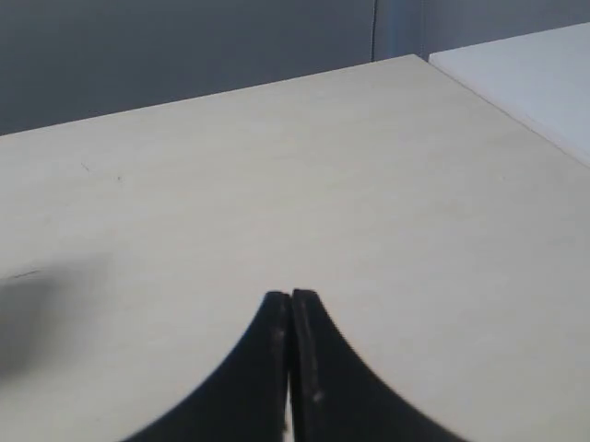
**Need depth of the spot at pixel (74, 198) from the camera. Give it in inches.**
18.7in

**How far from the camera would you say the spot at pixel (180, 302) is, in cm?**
34.9cm

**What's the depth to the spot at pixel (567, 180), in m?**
0.416m

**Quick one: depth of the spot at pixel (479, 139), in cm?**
48.3cm

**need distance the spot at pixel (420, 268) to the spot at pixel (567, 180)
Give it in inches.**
7.0in

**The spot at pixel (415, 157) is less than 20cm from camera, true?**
nope

